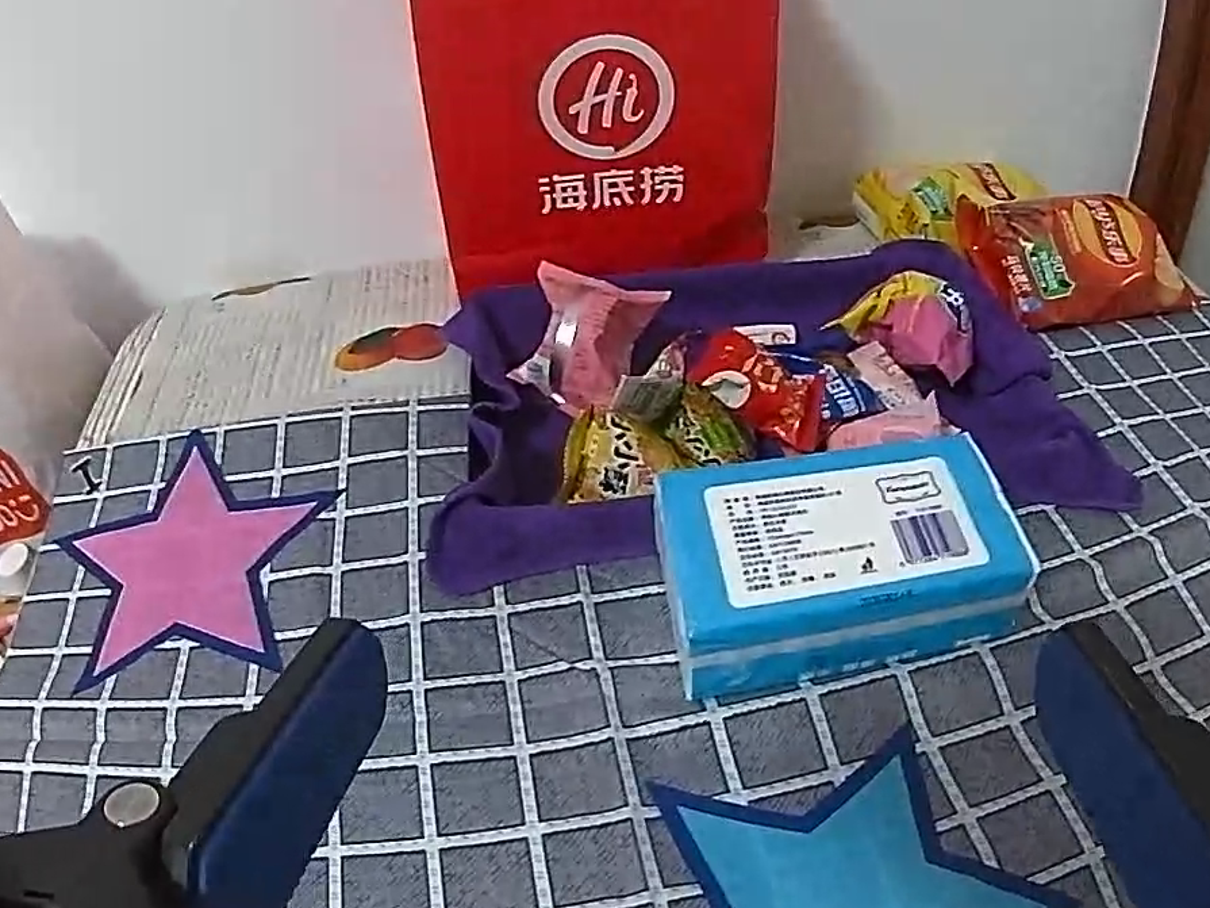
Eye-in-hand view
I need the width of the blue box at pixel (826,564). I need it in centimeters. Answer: 9.9cm
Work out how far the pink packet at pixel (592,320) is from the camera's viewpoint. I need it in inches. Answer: I'd estimate 18.2in.
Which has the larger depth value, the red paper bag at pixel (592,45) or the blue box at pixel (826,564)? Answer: The farther one is the red paper bag.
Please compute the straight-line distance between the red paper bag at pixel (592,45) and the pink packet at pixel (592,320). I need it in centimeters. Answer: 16.9cm
